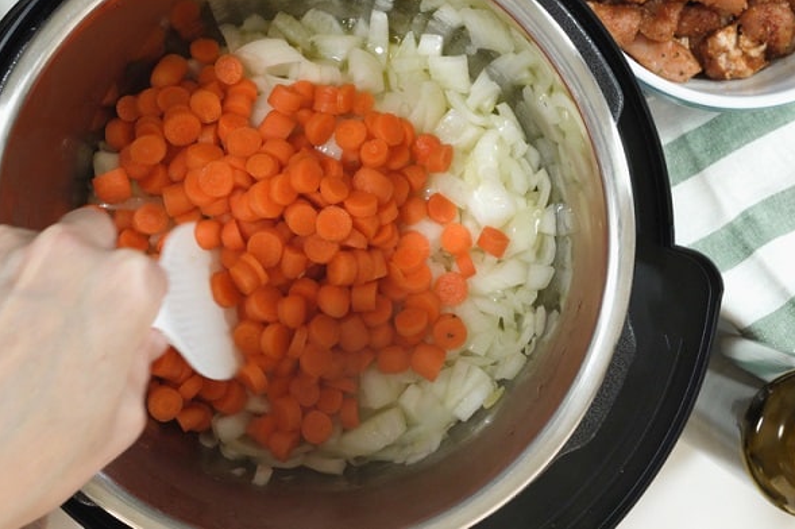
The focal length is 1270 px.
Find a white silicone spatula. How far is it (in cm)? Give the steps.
Position in the image: (195, 308)
Edge pixels: (173, 230), (213, 378)
Apparent size = √((213 − 173)² + (378 − 230)²) = 153 px
Physical size ≈ 5.8 cm
Depth = focal length × physical size / apparent size = 1270 × 5.8 / 153 = 48.1 cm
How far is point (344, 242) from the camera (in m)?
0.51
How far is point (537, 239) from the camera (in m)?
0.51
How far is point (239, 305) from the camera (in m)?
0.51
